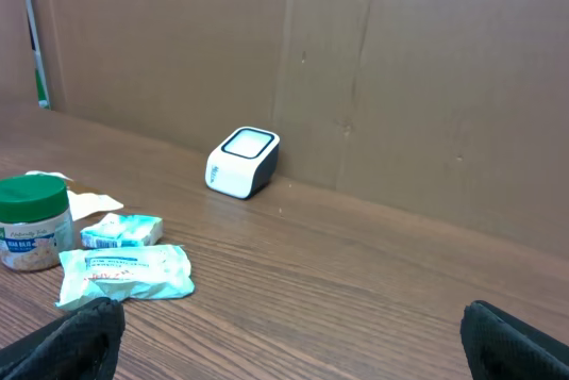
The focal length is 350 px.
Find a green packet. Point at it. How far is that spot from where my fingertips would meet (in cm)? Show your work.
Where the fingertips would meet: pixel (298, 316), depth ≈ 9.5 cm
Green packet: pixel (143, 273), depth ≈ 34.2 cm
Ahead = object depth - fingertip depth = 34.2 - 9.5 = 24.7 cm
Right of the fingertips ≈ -15.5 cm
Down from the fingertips ≈ 4.8 cm
Distance = sqrt(ahead^2 + right^2 + down^2) = sqrt(24.7^2 + (-15.5)^2 + 4.8^2) = 29.6 cm
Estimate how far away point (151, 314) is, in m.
0.327
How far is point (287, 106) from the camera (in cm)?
64.6
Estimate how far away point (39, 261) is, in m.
0.353
